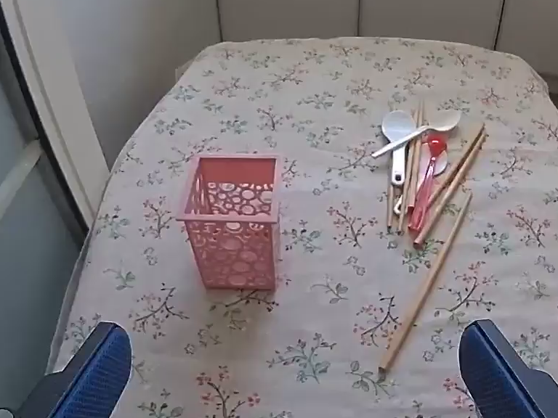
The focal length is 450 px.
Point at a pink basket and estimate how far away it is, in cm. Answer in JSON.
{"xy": [243, 248], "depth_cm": 36.2}
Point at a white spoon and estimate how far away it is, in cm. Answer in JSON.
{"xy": [449, 117], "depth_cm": 60.0}
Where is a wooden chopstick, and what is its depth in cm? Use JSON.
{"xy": [421, 297], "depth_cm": 39.0}
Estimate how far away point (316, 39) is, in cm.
75.5
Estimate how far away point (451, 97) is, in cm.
63.4
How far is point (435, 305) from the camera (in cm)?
39.0
